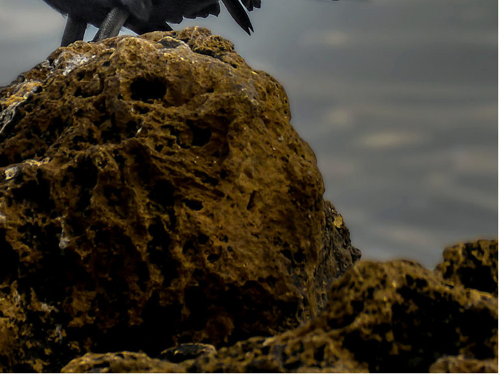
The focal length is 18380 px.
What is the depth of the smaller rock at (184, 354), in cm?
1974.9
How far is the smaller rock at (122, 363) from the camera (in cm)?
1837.1
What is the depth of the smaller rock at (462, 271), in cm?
2021.7
